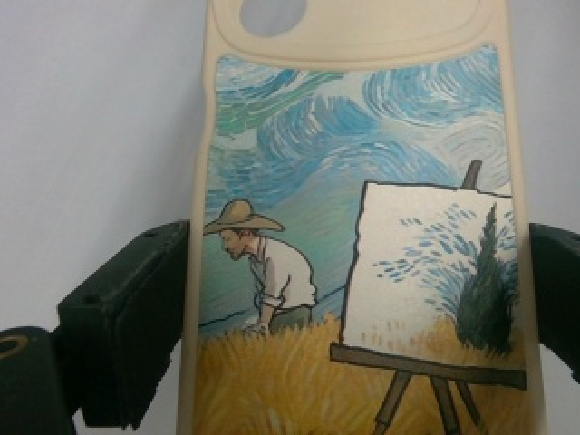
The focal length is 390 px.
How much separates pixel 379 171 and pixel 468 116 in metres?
0.023

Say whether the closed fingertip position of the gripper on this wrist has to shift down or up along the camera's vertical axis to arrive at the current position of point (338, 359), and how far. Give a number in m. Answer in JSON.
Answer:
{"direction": "down", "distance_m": 0.019}

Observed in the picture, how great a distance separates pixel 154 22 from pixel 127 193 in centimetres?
9.6

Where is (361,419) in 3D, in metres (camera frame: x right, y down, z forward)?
(0.013, 0.037, 0.072)

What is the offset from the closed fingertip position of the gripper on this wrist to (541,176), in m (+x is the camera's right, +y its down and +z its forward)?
(0.099, -0.027, 0.063)

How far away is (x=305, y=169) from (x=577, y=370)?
65 millimetres

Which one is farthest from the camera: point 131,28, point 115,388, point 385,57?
point 131,28

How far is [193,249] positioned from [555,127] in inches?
7.25

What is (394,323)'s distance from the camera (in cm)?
7.4

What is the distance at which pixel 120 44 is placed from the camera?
0.216 m

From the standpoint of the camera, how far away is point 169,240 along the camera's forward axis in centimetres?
8.0

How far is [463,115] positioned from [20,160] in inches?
8.31

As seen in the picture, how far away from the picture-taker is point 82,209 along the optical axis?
0.644 ft

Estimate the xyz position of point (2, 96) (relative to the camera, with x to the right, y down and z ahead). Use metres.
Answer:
(-0.148, -0.062, 0.215)

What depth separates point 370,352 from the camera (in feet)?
0.241

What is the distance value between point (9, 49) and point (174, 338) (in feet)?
0.724

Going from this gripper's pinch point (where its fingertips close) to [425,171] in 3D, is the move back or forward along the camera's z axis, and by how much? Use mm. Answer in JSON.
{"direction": "back", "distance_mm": 33}

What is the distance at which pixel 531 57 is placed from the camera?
189 mm

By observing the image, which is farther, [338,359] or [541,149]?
[541,149]

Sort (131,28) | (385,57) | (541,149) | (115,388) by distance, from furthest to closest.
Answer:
(131,28)
(541,149)
(385,57)
(115,388)

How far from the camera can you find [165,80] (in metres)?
0.208

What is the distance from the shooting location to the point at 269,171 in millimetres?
83

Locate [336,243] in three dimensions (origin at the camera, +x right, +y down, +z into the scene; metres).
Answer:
(0.009, 0.005, 0.078)

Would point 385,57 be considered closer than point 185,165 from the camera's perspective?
Yes

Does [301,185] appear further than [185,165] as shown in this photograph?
No

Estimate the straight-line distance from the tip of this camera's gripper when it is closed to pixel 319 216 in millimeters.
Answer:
36

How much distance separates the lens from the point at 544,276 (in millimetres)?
75
